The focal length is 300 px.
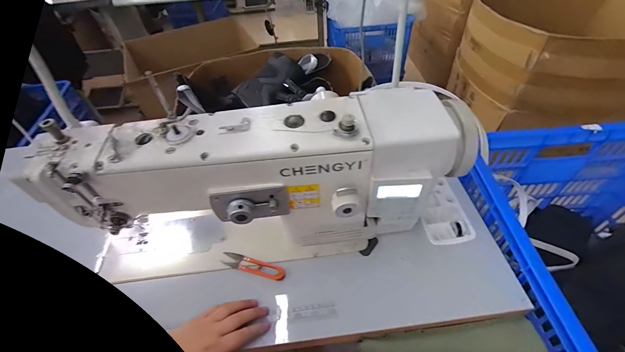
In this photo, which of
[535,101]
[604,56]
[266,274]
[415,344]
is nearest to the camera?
[415,344]

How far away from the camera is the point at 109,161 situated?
1.182ft

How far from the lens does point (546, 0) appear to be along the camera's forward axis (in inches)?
62.30

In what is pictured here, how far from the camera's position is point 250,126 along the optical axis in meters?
0.383

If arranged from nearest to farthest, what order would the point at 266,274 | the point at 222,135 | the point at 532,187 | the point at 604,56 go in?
the point at 222,135 < the point at 266,274 < the point at 532,187 < the point at 604,56

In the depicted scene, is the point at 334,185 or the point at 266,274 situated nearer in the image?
the point at 334,185

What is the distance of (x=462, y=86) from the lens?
1.551m

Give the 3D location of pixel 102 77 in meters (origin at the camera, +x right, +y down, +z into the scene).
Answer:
(-1.257, -0.591, 1.786)

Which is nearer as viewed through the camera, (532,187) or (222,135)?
(222,135)

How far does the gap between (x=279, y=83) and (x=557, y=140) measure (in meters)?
0.857

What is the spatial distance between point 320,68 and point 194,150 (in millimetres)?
953

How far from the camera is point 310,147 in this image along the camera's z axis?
0.366 m

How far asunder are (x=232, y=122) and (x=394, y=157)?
21.6cm

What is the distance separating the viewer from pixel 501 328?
0.424 metres

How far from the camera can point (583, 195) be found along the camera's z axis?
75.4cm

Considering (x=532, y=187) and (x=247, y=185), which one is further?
(x=532, y=187)

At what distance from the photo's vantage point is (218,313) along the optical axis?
431 millimetres

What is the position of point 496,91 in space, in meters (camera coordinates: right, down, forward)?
(0.831, -0.381, 1.346)

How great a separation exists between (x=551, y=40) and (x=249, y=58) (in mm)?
1130

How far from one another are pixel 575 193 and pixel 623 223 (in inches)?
4.88

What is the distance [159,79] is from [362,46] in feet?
3.268

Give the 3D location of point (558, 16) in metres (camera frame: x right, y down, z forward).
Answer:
(1.325, -0.857, 1.606)

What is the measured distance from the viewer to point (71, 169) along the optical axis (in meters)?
0.361
